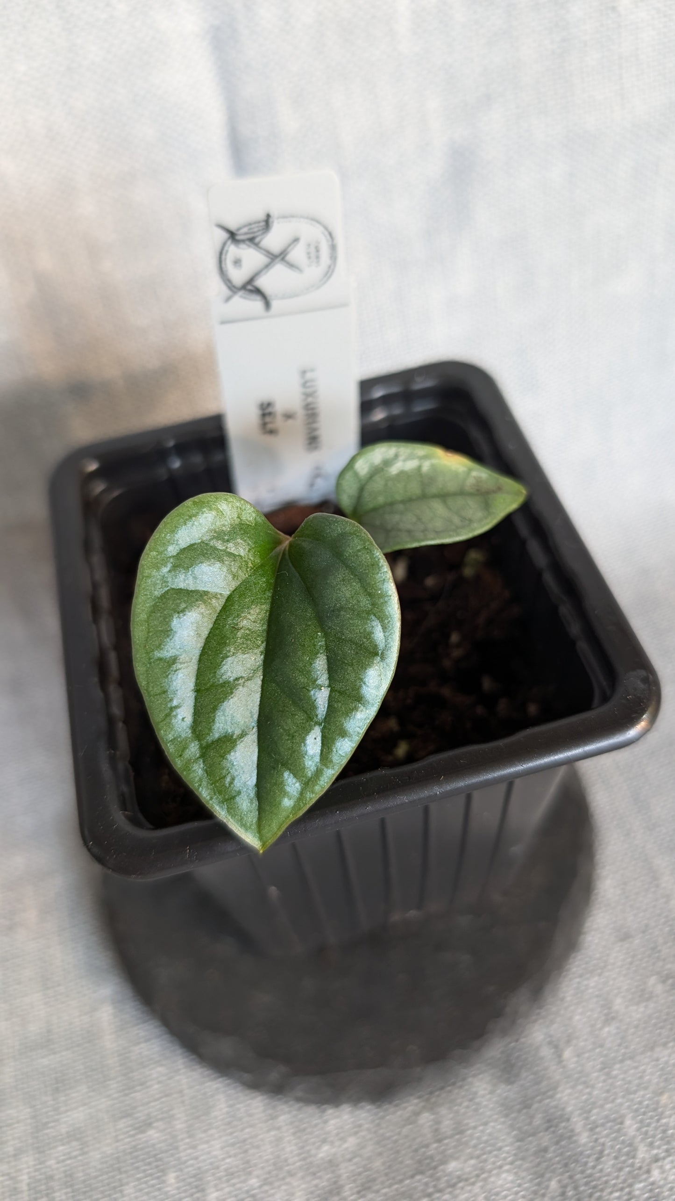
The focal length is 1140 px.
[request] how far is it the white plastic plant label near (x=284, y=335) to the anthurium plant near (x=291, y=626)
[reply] 49 mm
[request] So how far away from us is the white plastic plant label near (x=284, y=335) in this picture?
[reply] 170 mm
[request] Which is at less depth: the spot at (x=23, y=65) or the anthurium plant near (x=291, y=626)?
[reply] the anthurium plant near (x=291, y=626)
